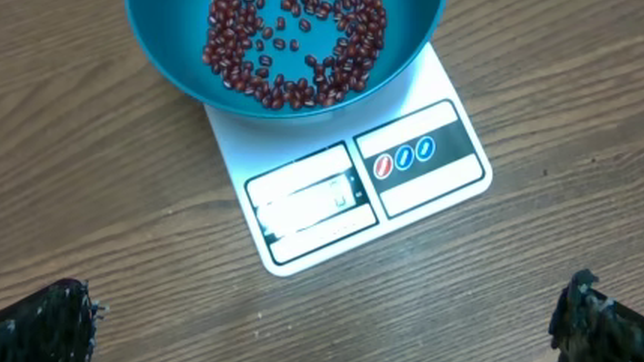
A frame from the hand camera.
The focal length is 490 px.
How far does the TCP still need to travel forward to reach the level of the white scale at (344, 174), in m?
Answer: The white scale at (344, 174): 0.190 m.
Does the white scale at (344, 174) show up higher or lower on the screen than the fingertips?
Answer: In the image, the white scale at (344, 174) appears higher than the fingertips.
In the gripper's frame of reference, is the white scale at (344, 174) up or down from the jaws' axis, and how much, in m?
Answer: Go 0.082 m down.
